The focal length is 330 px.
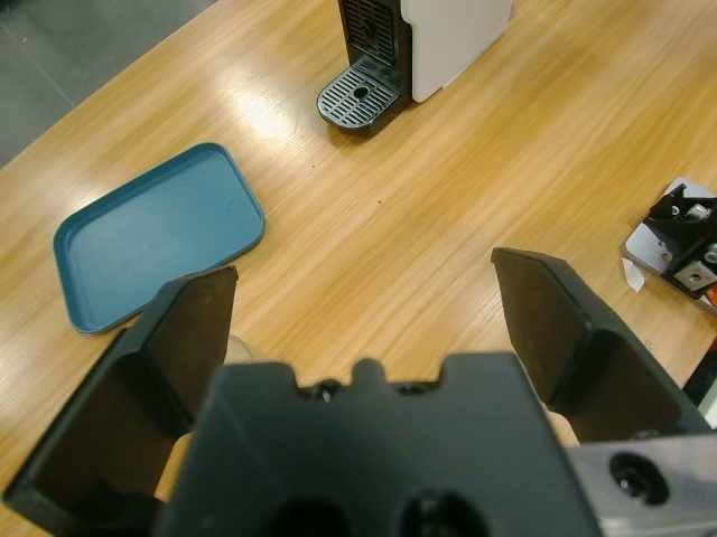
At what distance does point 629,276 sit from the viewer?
0.31 meters

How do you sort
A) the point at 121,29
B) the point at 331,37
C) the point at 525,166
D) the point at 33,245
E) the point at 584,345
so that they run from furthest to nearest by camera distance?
the point at 121,29, the point at 331,37, the point at 33,245, the point at 525,166, the point at 584,345

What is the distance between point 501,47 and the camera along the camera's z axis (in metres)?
0.43

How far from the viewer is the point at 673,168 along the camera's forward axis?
34.5 centimetres

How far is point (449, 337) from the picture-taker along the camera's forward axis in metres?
0.32

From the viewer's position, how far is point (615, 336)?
0.07 metres

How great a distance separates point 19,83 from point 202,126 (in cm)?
254.8

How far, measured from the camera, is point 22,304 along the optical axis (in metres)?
0.39

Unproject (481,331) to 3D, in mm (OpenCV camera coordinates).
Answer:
(109, 39, 315)

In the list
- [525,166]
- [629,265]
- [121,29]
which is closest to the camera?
[629,265]

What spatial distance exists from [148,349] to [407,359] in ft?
0.86

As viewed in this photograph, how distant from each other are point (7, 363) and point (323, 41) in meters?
0.57

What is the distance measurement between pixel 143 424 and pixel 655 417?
0.345 feet

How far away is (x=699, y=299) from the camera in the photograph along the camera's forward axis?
0.29 m

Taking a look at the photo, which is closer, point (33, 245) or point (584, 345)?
point (584, 345)

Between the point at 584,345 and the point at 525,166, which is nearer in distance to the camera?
the point at 584,345

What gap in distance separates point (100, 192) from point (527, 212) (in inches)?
20.57

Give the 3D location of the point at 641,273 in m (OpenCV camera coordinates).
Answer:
(0.262, -0.016, 0.313)

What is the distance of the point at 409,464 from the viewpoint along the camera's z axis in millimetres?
44

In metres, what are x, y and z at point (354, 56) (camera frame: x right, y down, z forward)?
(-0.014, -0.281, 0.398)

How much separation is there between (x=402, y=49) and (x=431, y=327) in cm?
28.4

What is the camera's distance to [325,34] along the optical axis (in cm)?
47.6

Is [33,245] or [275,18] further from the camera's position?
[275,18]
